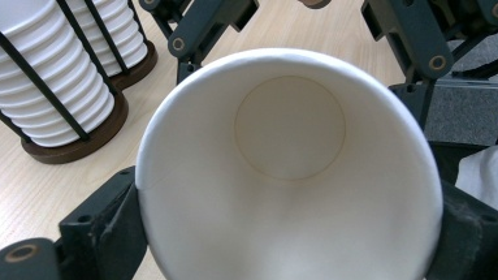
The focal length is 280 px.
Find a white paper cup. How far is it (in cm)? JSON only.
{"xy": [289, 186], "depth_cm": 11.6}
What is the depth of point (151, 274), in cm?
18.2
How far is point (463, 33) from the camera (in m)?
0.098
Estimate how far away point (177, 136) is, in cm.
7.5
